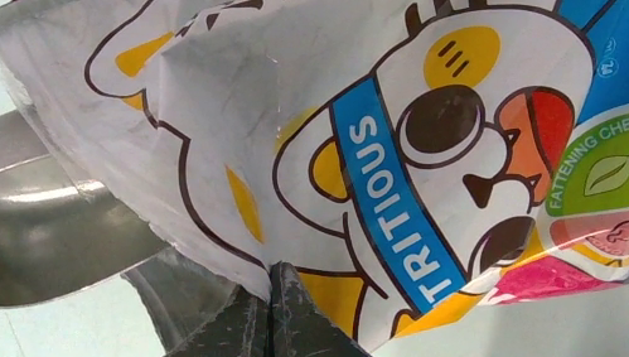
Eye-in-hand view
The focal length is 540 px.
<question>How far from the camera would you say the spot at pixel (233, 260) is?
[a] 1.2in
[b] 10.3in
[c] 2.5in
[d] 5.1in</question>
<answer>[d] 5.1in</answer>
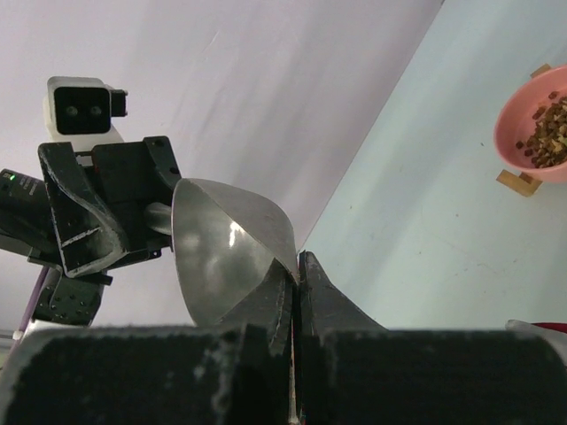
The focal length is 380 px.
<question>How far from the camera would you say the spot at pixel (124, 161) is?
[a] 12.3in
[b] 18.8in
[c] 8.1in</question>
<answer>[a] 12.3in</answer>
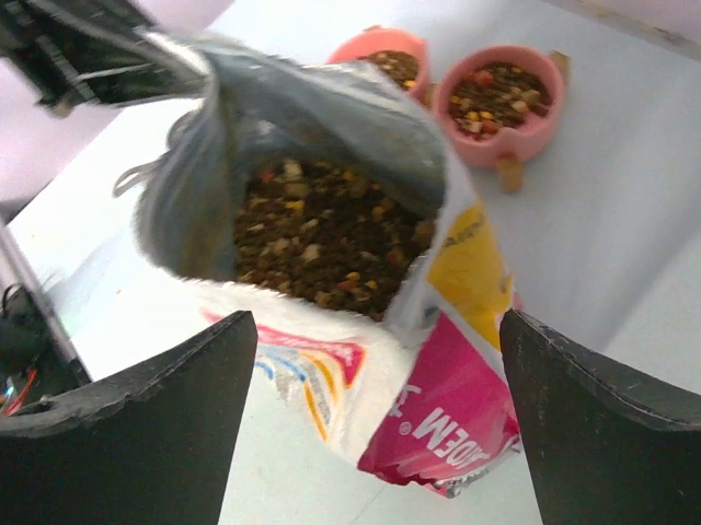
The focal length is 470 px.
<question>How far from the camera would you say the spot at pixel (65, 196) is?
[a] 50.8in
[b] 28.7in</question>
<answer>[b] 28.7in</answer>
